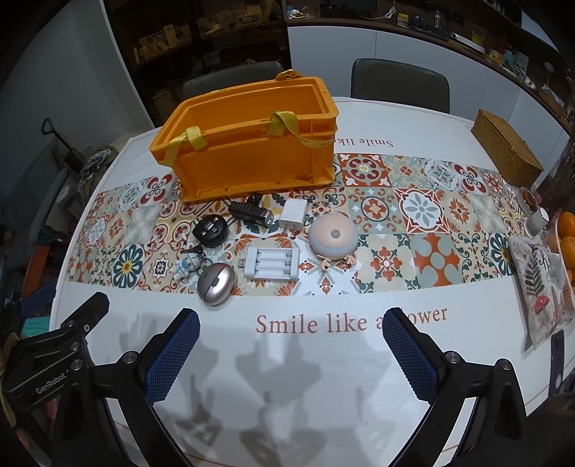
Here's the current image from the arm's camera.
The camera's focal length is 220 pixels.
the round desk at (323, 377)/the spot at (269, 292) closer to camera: the round desk at (323, 377)
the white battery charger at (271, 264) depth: 315 mm
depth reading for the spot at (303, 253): 328 mm
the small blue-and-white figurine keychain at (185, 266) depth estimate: 309 mm
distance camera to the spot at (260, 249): 326 mm
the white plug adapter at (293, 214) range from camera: 335 mm
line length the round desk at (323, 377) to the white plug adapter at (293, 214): 236 mm
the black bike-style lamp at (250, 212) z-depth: 338 mm
